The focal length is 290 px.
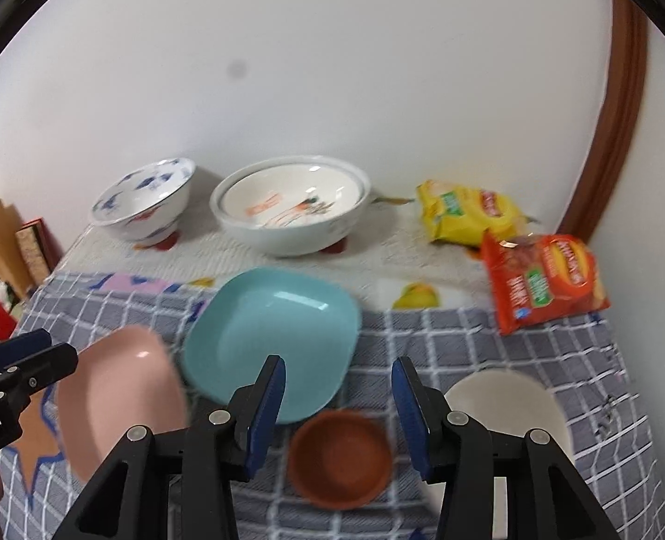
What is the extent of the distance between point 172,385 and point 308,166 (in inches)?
13.56

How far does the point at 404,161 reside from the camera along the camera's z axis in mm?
422

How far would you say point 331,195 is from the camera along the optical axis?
1.327 ft

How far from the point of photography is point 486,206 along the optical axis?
360mm

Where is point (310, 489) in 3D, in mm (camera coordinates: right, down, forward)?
(-15, 144, 148)

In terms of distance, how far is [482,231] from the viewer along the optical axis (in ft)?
1.107

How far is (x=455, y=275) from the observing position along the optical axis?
326mm

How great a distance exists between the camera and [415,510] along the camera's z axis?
0.146 m

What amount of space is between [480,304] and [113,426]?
39.6 centimetres

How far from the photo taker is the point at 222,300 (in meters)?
0.268

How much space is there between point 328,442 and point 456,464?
0.149 metres

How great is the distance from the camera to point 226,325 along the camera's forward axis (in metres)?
0.264

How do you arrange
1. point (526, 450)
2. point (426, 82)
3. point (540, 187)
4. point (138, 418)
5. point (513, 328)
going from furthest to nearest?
point (540, 187)
point (426, 82)
point (513, 328)
point (138, 418)
point (526, 450)

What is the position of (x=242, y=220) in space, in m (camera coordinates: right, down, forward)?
(-0.120, -0.068, 0.365)

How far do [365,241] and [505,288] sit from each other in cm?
18.5

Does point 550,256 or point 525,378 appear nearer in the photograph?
point 525,378
